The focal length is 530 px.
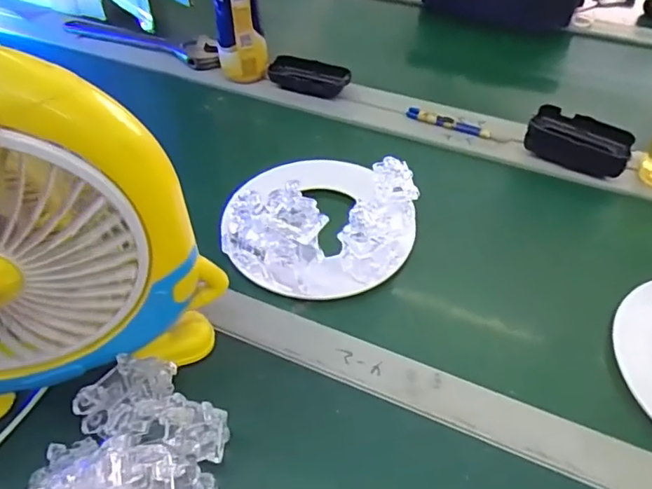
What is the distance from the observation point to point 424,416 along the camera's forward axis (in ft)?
1.306

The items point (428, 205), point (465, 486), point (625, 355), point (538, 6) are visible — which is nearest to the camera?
point (465, 486)

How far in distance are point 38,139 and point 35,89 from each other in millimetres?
28

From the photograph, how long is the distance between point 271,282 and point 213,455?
16.1 cm

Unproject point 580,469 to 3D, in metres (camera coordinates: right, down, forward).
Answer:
(0.183, 0.162, 0.376)

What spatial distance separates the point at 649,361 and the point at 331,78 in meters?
0.473

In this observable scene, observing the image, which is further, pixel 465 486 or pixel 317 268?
pixel 317 268

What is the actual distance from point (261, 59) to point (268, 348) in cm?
42.2

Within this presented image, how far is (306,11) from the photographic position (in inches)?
36.39

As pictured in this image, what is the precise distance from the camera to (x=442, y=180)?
61.1 centimetres

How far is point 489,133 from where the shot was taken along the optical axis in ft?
2.075

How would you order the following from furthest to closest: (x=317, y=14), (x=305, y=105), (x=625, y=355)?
(x=317, y=14) > (x=305, y=105) > (x=625, y=355)

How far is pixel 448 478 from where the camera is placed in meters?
0.370

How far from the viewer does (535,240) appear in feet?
1.953

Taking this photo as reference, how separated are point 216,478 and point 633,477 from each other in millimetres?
290

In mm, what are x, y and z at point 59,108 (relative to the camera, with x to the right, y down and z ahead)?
(-144, -73, 283)

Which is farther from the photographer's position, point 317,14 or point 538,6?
point 317,14

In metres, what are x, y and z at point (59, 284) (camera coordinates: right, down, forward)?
(-0.164, 0.024, 0.325)

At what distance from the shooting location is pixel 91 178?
0.291m

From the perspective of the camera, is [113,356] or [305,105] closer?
[113,356]

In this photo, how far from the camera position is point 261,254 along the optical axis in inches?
18.13

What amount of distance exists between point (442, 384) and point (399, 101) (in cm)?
39.2

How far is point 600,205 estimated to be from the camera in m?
0.582
